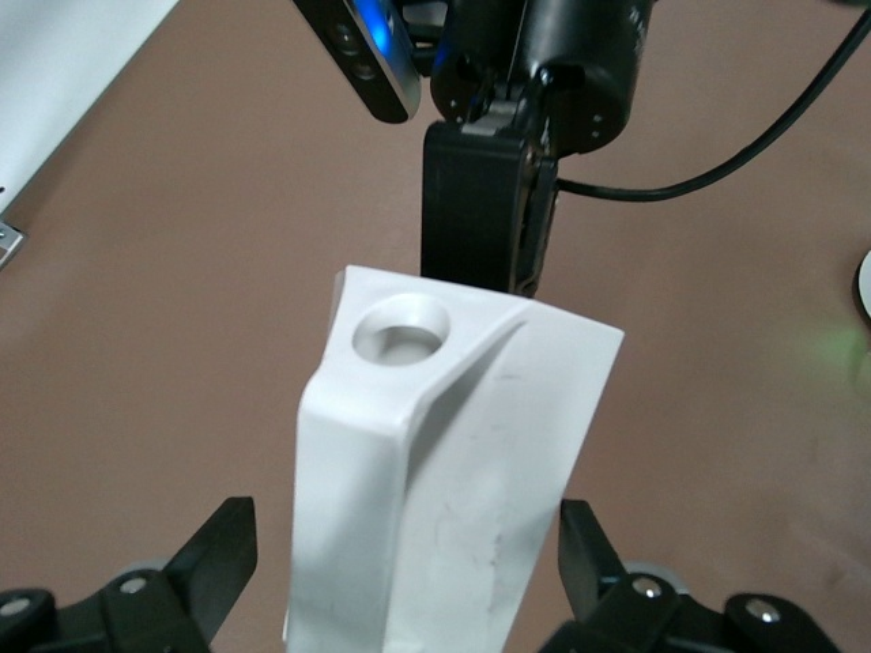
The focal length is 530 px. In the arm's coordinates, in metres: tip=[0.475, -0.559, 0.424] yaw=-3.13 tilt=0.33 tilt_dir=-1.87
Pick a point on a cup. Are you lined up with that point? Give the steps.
Cup: pixel (449, 476)
Where the gripper would land: (406, 531)
Error right in the image: about 0.011 m
Error up in the image: about 0.017 m
Image right, in the arm's axes = (cos(yaw), sin(yaw)) = (cos(-3.13), sin(-3.13)) = (-1.000, -0.012)
Image up, in the arm's axes = (-sin(yaw), cos(yaw)) = (0.012, -1.000)
Move = error right * image right + error up * image up = 0.011 * (-1.000, -0.012) + 0.017 * (0.012, -1.000) = (-0.011, -0.017) m
Goal = tip + move = (0.475, -0.559) + (-0.011, -0.017) = (0.464, -0.576) m
Distance to move = sqrt((-0.011)^2 + (-0.017)^2) = 0.02025 m
Lined up (within 0.02 m)? 0.02025 >= 0.02, so no
